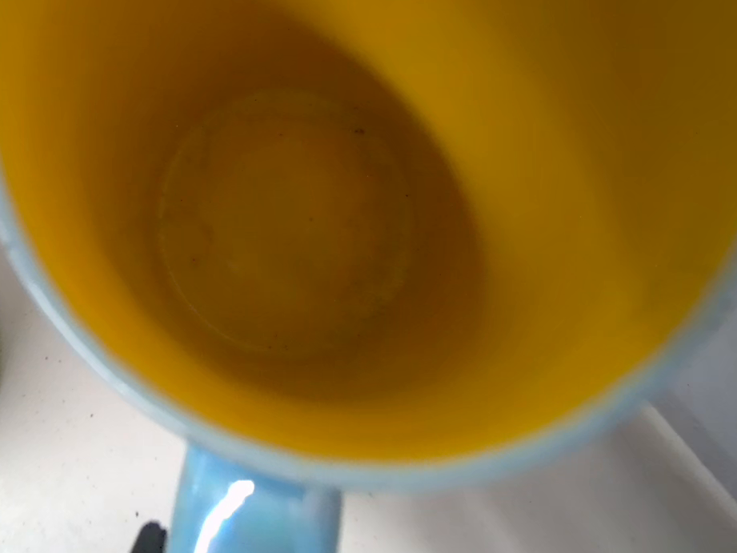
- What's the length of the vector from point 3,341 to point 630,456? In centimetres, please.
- Close to 18.7 cm.
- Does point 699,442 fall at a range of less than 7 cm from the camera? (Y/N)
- N
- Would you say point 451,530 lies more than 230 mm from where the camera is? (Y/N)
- N
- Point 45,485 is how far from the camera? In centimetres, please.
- Close to 15.2 cm.
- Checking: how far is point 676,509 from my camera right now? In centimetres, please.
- I'd estimate 16.9 cm.
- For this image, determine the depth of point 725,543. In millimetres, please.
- I'd say 167 mm.
